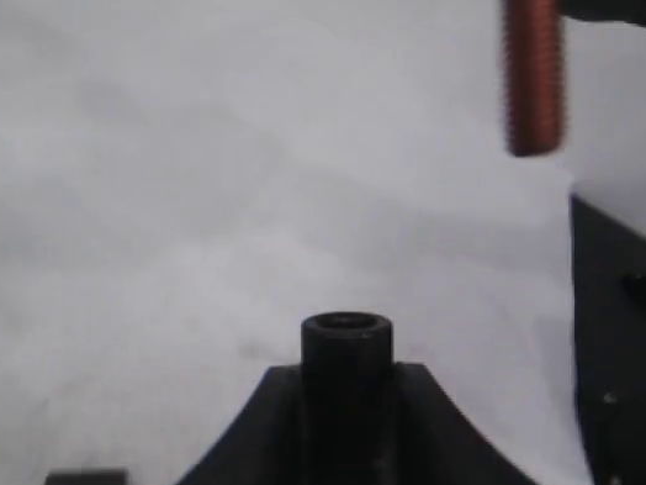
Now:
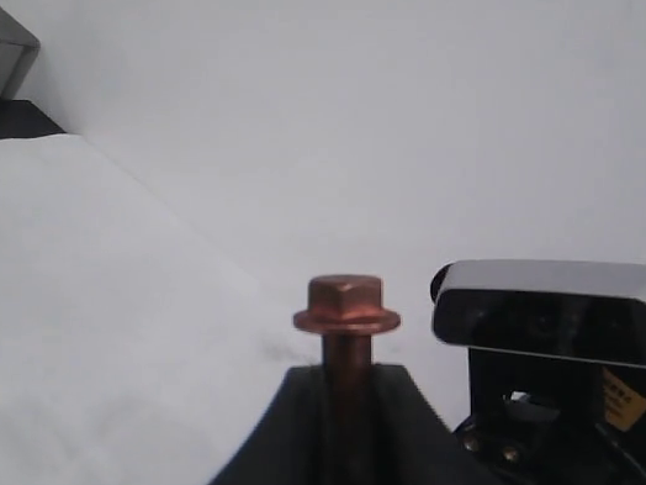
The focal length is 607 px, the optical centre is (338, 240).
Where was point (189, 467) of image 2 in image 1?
[304, 274]
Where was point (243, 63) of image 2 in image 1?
out of view
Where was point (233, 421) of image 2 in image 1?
[334, 225]
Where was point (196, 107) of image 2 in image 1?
out of view
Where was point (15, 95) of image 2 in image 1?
out of view
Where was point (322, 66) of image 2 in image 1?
out of view
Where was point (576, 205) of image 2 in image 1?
out of view
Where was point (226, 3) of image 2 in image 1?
out of view
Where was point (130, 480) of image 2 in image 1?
[254, 296]
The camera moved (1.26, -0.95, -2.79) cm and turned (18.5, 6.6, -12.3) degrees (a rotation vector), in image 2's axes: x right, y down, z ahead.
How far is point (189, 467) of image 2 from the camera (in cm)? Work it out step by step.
Match in image 1: (304, 274)
Lens distortion: small
Corrected for the turn = (304, 274) rotated by (-18.5, -6.6, 12.3) degrees = (198, 465)
Parallax in x = 198 − 189 = 9 px, too small to triangulate
Estimated depth ≈ 45.3 cm
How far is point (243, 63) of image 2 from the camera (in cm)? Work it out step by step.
Match in image 1: out of view, so can't triangulate
Estimated depth ≈ 64.2 cm
